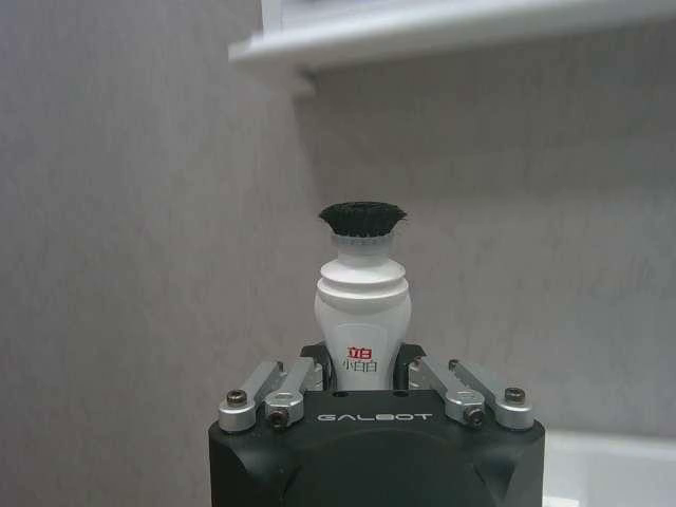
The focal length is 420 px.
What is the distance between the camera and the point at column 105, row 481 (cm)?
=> 59.9 cm.
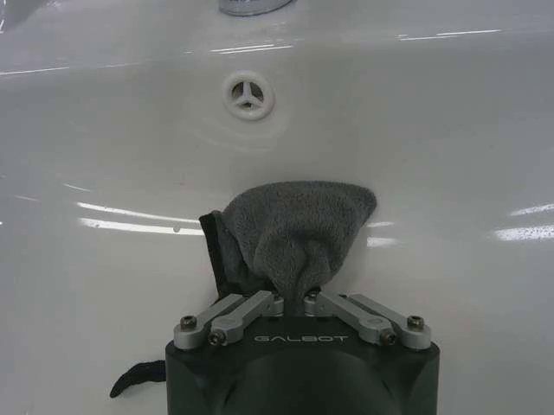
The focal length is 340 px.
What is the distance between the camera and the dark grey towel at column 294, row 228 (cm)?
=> 17.2 cm.
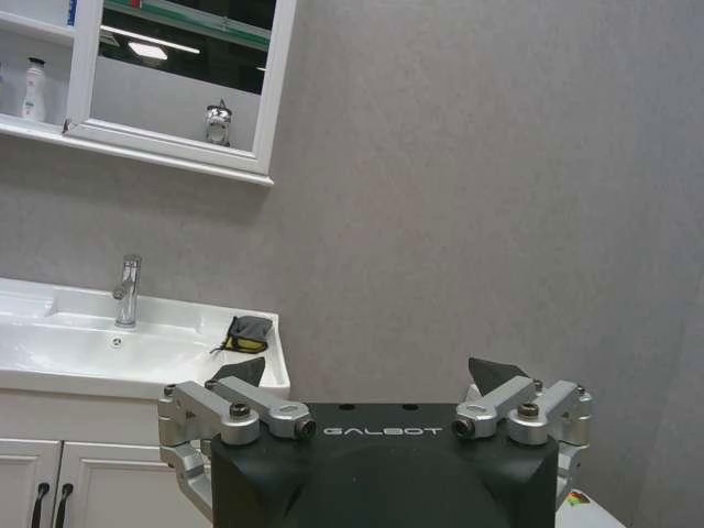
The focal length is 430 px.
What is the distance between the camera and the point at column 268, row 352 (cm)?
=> 101.2 cm.
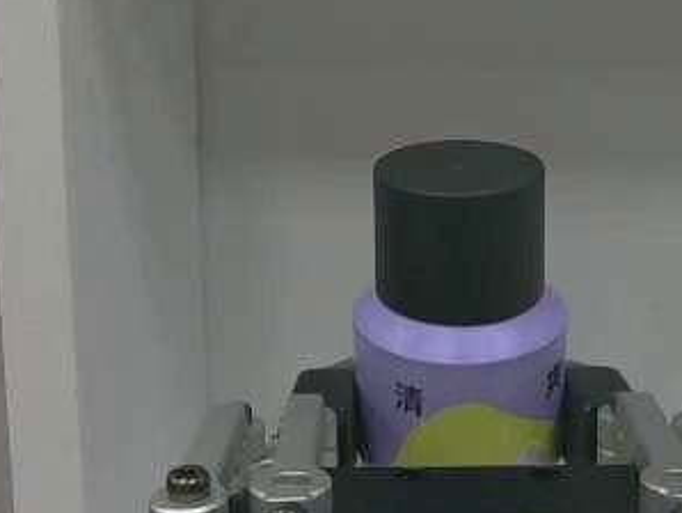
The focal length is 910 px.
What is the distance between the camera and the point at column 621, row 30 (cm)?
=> 25.0 cm.
